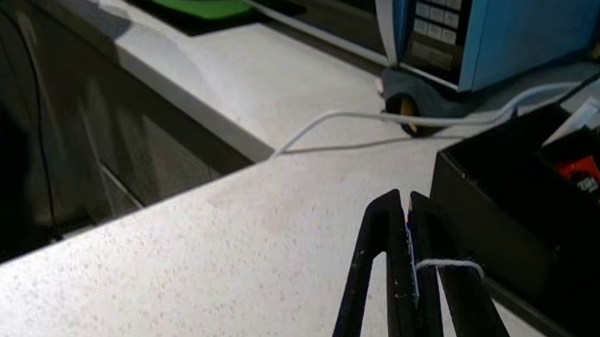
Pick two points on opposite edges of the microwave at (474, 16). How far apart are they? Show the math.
Physical span ≈ 50.0 cm
Endpoints: (268, 16), (597, 16)
Span in pixels = 597 - 268 = 329 px
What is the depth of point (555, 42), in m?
0.733
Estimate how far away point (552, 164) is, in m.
0.452
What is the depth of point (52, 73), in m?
1.266
